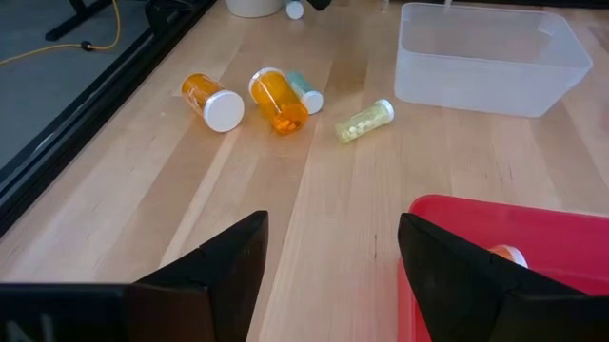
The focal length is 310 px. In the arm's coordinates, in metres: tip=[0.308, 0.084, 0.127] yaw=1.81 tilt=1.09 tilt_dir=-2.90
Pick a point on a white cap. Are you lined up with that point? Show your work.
White cap: at (223, 109)
Spot straight below the gripper: (325, 336)
Error right in the image ≈ -0.101 m
Error up in the image ≈ 0.209 m
Image right, in the arm's axes = (cos(yaw), sin(yaw)) = (cos(1.81), sin(1.81)) = (-0.237, 0.972)
Image up, in the arm's axes = (-sin(yaw), cos(yaw)) = (-0.972, -0.237)
Move = error right × image right + error up × image up = -0.101 × (-0.237, 0.972) + 0.209 × (-0.972, -0.237) = (-0.179, -0.148) m
Target = tip + move = (0.308, 0.084) + (-0.179, -0.148) = (0.129, -0.064) m
Length of the move = √((-0.179)² + (-0.148)²) = 0.232 m
Lined up (within 0.02 m)? 0.232 ≥ 0.02, so no
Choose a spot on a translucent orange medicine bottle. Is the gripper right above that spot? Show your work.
Translucent orange medicine bottle: at (273, 95)
Spot straight below the gripper: (325, 336)
Error right in the image ≈ -0.049 m
Error up in the image ≈ 0.226 m
Image right, in the arm's axes = (cos(yaw), sin(yaw)) = (cos(1.81), sin(1.81)) = (-0.237, 0.972)
Image up, in the arm's axes = (-sin(yaw), cos(yaw)) = (-0.972, -0.237)
Move = error right × image right + error up × image up = -0.049 × (-0.237, 0.972) + 0.226 × (-0.972, -0.237) = (-0.208, -0.101) m
Target = tip + move = (0.308, 0.084) + (-0.208, -0.101) = (0.100, -0.017) m
Length of the move = √((-0.208)² + (-0.101)²) = 0.231 m
Lined up (within 0.02 m)? 0.231 ≥ 0.02, so no
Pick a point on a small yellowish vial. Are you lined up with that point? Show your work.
Small yellowish vial: at (375, 117)
Spot straight below the gripper: (325, 336)
Error right in the image ≈ 0.060 m
Error up in the image ≈ 0.210 m
Image right, in the arm's axes = (cos(yaw), sin(yaw)) = (cos(1.81), sin(1.81)) = (-0.237, 0.972)
Image up, in the arm's axes = (-sin(yaw), cos(yaw)) = (-0.972, -0.237)
Move = error right × image right + error up × image up = 0.060 × (-0.237, 0.972) + 0.210 × (-0.972, -0.237) = (-0.218, 0.009) m
Target = tip + move = (0.308, 0.084) + (-0.218, 0.009) = (0.090, 0.093) m
Length of the move = √((-0.218)² + 0.009²) = 0.218 m
Lined up (within 0.02 m)? 0.218 ≥ 0.02, so no
